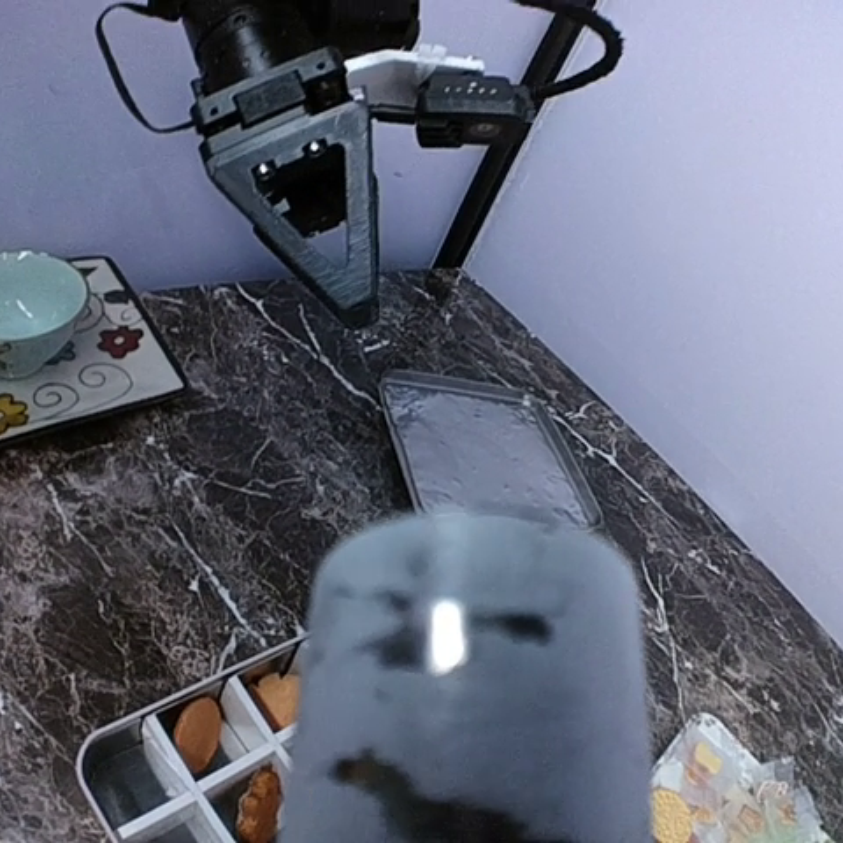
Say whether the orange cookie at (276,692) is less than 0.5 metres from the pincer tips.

Yes

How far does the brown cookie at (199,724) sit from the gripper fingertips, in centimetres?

Close to 21.5 centimetres.

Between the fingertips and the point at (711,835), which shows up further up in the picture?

The fingertips are further up in the picture.

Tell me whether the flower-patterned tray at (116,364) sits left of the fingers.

Yes

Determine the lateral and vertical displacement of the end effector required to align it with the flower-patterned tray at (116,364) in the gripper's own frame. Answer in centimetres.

Shift 27.4 centimetres left and 5.3 centimetres down.

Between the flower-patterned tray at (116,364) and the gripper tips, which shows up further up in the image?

In the image, the flower-patterned tray at (116,364) appears further up.

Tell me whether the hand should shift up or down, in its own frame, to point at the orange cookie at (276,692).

Move the gripper down.

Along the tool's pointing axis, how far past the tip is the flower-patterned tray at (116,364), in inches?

Around 13.3 inches to go.

